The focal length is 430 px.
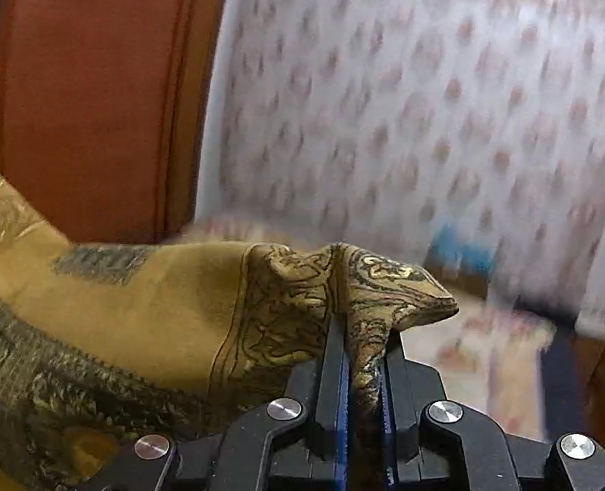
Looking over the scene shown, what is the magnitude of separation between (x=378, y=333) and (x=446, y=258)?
6.538ft

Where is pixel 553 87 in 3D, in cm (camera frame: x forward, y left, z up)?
(167.5, -117.4, 74.7)

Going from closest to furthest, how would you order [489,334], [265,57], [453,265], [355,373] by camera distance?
[355,373] → [489,334] → [453,265] → [265,57]

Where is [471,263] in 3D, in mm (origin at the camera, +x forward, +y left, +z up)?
(1946, -805, -94)

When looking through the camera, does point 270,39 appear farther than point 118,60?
Yes

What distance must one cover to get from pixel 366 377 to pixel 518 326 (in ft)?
4.889

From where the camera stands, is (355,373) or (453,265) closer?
(355,373)

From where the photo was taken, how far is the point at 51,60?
3.000 ft

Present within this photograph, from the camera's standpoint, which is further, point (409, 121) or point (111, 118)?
point (409, 121)

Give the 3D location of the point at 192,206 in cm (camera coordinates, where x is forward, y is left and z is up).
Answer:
(245.8, 65.1, 22.0)

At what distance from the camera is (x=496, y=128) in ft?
6.121

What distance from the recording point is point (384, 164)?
214.3 cm

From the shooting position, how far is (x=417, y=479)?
6.6 centimetres

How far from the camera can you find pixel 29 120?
92.1cm

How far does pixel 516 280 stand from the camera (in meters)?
2.011

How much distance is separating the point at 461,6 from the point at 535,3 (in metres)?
0.372

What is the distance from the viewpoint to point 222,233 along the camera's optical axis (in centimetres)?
163.4

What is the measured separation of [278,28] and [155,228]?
1306 mm

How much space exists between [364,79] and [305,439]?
7.140 feet

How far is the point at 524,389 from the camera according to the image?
1.043 metres

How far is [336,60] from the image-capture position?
6.773 ft

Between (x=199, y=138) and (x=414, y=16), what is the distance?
1.363 metres

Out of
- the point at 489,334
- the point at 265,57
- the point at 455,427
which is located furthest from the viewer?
the point at 265,57
